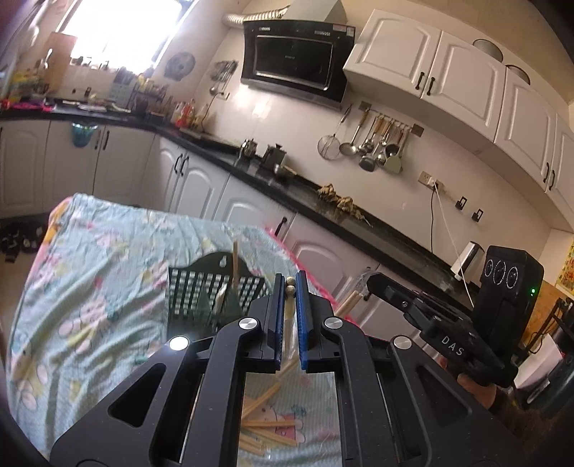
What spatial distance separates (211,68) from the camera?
66.65 inches

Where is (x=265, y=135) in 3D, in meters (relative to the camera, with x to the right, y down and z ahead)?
(-0.156, -0.692, 1.535)

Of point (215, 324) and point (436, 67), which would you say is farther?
point (436, 67)

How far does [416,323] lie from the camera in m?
0.142

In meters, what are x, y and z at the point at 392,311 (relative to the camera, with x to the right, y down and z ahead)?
(0.422, 0.329, 0.767)

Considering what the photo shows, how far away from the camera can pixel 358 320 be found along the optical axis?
83.1 cm

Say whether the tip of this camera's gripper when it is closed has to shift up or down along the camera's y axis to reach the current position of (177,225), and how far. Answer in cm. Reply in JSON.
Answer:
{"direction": "up", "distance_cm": 4.7}

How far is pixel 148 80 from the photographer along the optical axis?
1.302 m

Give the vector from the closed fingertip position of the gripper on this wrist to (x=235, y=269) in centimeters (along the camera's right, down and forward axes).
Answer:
(-8.1, 3.1, 21.4)

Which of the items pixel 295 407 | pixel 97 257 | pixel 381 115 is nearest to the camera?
pixel 295 407

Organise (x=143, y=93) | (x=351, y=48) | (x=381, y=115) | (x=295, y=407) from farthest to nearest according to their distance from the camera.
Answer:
1. (x=143, y=93)
2. (x=381, y=115)
3. (x=351, y=48)
4. (x=295, y=407)

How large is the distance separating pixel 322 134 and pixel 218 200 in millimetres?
801

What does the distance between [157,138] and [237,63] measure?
1.041 meters

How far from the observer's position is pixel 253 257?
2.216 ft

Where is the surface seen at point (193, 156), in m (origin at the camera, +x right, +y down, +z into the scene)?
(-0.527, -0.411, 1.133)

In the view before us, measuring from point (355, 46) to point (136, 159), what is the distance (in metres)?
1.600

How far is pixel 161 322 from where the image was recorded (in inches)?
12.73

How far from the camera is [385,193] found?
4.064ft

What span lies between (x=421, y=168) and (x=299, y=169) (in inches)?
31.47

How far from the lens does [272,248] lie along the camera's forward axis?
787 mm

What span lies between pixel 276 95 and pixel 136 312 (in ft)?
5.440

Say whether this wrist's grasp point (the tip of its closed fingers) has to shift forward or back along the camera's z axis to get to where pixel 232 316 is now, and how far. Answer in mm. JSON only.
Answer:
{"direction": "forward", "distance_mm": 175}

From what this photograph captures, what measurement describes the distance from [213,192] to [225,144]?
1.341 ft

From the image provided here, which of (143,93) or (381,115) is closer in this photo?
(381,115)

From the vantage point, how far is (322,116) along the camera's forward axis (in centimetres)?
134.3

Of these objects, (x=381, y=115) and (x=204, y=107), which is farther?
(x=204, y=107)

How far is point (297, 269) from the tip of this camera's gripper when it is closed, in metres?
0.595
